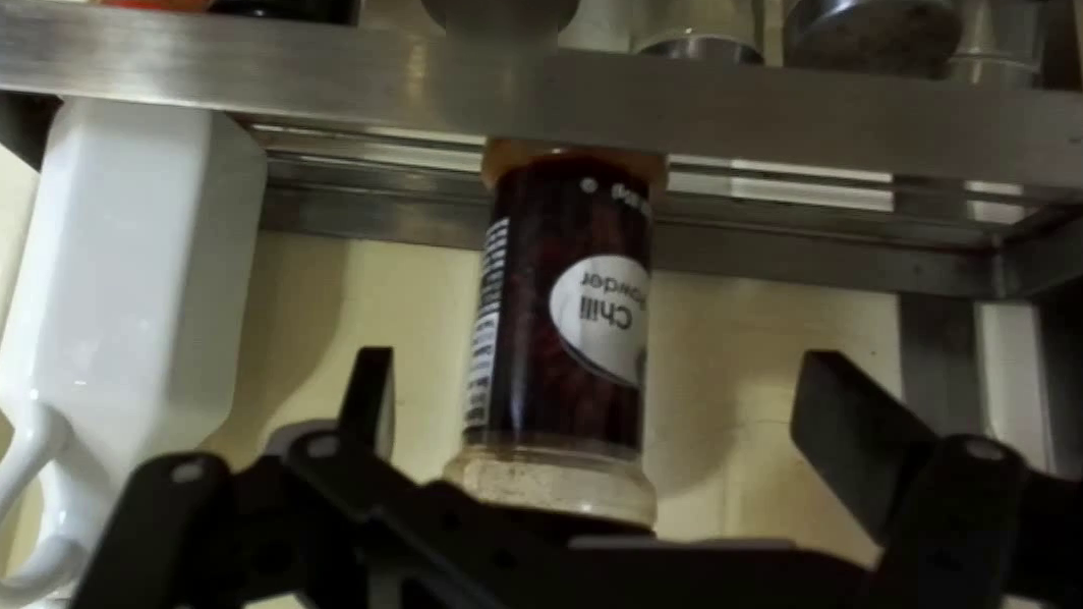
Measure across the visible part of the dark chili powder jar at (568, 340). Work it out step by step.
Actual size ~ 8.3 cm
Edge pixels: (548, 511), (591, 150)
Size in the image = sqrt((591 - 548)**2 + (511 - 150)**2) = 364 px
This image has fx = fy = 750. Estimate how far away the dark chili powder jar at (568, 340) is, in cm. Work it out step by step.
Depth = focal length * actual size / size in the image = 750 * 8.3 / 364 = 17.1 cm
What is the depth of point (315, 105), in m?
0.174
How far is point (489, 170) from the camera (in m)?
0.186
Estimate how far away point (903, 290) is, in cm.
24.9
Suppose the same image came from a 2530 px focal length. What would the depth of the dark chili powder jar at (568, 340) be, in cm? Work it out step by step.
Depth = focal length * actual size / size in the image = 2530 * 8.3 / 364 = 57.7 cm
